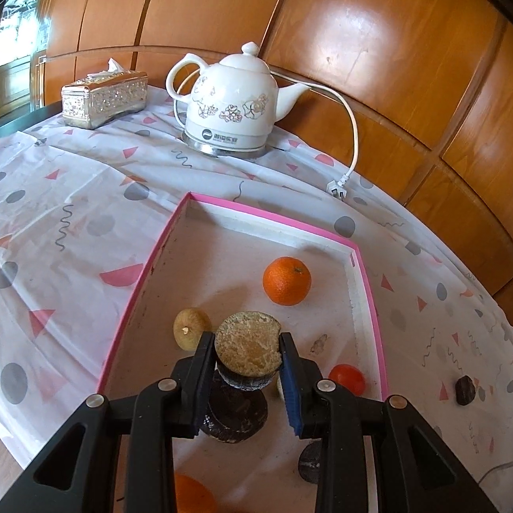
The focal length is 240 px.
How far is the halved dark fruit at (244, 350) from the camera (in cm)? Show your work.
Physical size ≈ 2.7 cm
Opposite edges: (216, 351), (279, 350)
Size in the image = sqrt((279 - 216)^2 + (351 - 350)^2) = 63 px
Depth = focal length * physical size / size in the image = 240 * 2.7 / 63 = 10.3 cm
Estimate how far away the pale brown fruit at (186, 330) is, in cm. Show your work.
Physical size ≈ 2.8 cm
Opposite edges: (176, 343), (204, 311)
Size in the image = sqrt((204 - 176)^2 + (343 - 311)^2) = 43 px
Depth = focal length * physical size / size in the image = 240 * 2.8 / 43 = 15.6 cm
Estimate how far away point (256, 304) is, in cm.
19.9
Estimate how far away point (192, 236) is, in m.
0.225
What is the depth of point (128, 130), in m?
0.349
